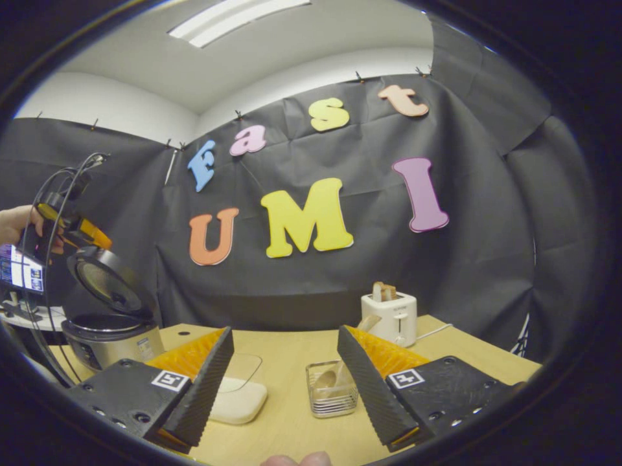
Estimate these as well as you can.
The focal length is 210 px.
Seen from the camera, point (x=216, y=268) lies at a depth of 94.9 centimetres.
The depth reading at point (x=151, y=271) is 103.8 centimetres.
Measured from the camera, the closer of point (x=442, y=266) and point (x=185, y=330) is point (x=442, y=266).
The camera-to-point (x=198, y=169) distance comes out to 121.1 centimetres.
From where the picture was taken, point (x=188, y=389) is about 5.3 centimetres away.
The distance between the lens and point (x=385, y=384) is 6.5 centimetres.
